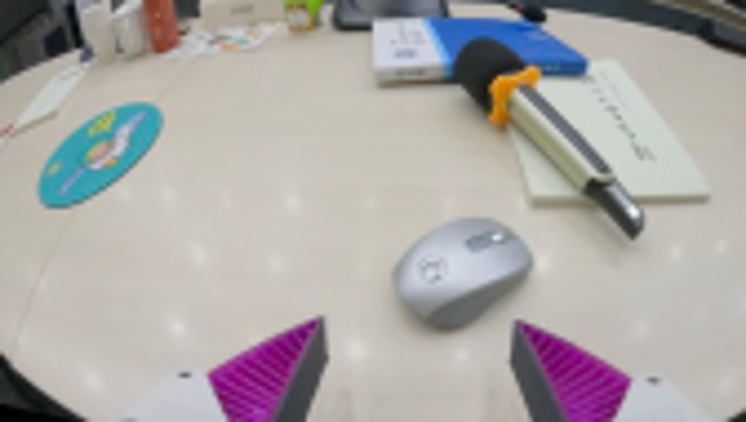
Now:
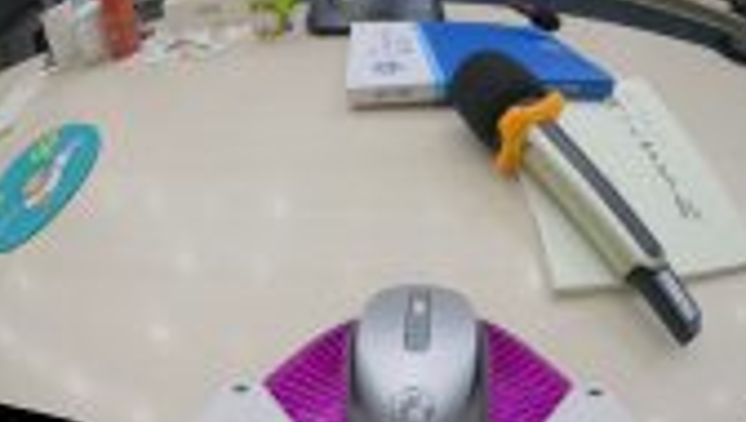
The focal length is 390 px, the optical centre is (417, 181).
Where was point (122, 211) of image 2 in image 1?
[195, 162]
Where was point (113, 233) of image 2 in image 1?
[189, 177]
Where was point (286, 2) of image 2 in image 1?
[316, 3]
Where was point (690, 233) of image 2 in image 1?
[645, 169]
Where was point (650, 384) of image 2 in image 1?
[610, 268]
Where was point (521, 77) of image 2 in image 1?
[507, 56]
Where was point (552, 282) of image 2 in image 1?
[529, 194]
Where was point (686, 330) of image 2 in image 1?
[633, 227]
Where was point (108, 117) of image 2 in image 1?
[162, 99]
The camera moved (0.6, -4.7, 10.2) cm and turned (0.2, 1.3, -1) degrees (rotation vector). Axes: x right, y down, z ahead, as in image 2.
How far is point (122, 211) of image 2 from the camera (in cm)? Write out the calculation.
Match in image 1: (195, 162)
Lens distortion: too large to triangulate
Depth by eye ~ 25.3 cm
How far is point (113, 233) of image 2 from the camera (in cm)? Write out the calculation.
Match in image 1: (189, 177)
Lens distortion: too large to triangulate
Depth by eye ~ 23.4 cm
